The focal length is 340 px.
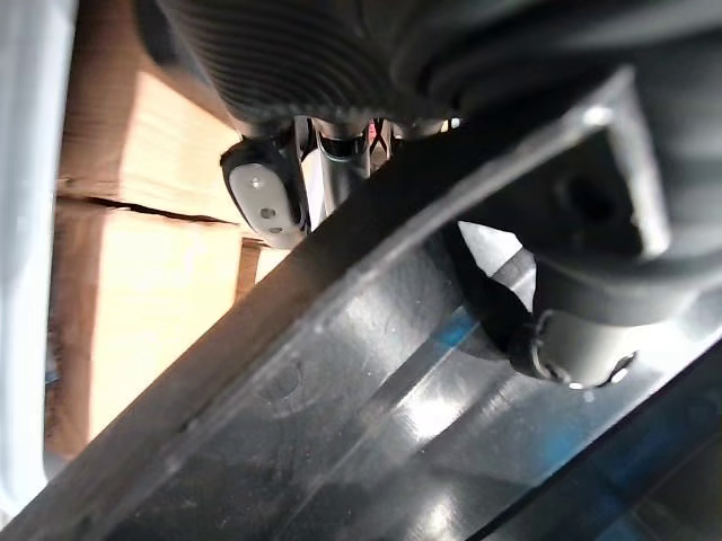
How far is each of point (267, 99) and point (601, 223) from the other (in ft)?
0.219

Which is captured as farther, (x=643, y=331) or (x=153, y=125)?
(x=153, y=125)

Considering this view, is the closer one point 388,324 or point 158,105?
point 388,324

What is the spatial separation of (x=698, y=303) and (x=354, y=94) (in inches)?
5.40

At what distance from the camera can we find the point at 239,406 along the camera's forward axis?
60 millimetres

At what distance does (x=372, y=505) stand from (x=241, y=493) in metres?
0.048

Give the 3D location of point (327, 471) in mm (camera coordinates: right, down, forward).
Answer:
(-11, 50, 90)

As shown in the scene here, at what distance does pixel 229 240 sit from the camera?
1.559 ft

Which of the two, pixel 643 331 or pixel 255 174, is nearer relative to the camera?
pixel 643 331

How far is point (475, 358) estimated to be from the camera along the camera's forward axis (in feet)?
0.320

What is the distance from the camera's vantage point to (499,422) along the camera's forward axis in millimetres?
112

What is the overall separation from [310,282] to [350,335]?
0.016m

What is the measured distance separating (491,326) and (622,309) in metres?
0.033

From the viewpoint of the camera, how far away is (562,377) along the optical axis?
0.085 metres

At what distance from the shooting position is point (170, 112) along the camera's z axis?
1.045ft

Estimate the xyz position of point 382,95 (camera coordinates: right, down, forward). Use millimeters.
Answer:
(2, -35, 63)

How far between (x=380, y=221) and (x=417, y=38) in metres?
0.028

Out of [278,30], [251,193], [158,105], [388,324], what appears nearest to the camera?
[278,30]

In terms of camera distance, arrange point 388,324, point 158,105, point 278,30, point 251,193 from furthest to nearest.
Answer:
point 158,105 > point 251,193 > point 388,324 > point 278,30

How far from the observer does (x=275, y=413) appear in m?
0.069

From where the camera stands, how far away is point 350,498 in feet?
0.326

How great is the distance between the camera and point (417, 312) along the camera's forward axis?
8.2 centimetres

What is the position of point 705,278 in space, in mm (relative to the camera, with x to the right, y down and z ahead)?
(54, -1, 55)
